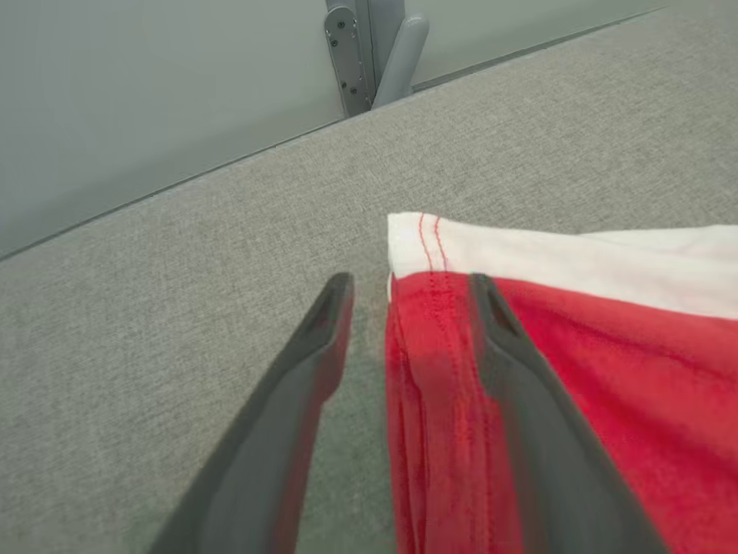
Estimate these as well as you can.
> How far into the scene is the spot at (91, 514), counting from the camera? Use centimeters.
Its depth is about 10.5 centimeters.
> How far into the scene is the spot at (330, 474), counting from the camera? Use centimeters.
Its depth is about 10.5 centimeters.
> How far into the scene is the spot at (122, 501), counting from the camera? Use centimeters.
Its depth is about 10.6 centimeters.
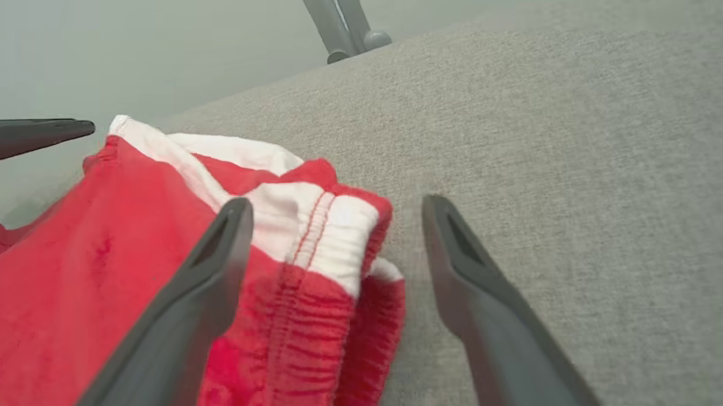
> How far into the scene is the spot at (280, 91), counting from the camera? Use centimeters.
Its depth is about 30.7 centimeters.
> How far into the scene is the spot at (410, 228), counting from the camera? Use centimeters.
Its depth is about 17.5 centimeters.
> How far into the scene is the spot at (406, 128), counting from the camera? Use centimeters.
Its depth is about 22.0 centimeters.
